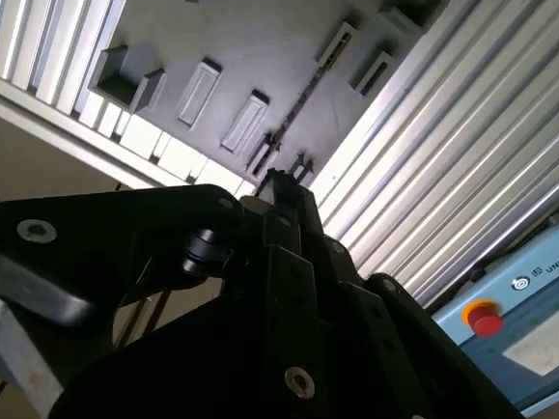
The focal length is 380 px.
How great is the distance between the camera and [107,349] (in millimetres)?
68

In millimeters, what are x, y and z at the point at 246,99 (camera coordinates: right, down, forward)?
(-28, -93, 326)

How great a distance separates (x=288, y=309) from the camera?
0.256 feet

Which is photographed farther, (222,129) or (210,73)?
(222,129)

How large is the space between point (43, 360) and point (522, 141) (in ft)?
1.294

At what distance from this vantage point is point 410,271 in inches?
16.40

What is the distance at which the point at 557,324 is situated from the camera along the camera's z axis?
404 millimetres

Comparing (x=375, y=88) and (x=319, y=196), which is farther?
(x=319, y=196)

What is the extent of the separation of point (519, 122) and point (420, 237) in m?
0.137

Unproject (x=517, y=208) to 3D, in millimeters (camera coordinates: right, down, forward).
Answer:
(235, -1, 377)

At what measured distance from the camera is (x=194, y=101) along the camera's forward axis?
0.323 meters

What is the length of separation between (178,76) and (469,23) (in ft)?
0.781

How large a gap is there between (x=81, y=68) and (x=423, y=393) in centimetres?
35.8

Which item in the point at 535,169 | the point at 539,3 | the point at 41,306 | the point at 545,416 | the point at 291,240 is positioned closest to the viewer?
the point at 41,306

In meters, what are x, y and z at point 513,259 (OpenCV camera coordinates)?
(0.222, 0.047, 0.363)

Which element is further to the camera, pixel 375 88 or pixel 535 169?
pixel 535 169

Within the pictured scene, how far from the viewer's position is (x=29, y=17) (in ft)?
1.012

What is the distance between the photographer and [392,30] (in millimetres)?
301

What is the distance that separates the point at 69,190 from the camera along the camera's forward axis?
388mm

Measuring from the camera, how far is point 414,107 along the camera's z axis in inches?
13.19

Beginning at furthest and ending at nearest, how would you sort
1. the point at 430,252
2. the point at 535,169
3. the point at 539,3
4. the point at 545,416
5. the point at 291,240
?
1. the point at 545,416
2. the point at 430,252
3. the point at 535,169
4. the point at 539,3
5. the point at 291,240

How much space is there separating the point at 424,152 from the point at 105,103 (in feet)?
0.958

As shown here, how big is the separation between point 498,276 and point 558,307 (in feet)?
0.284
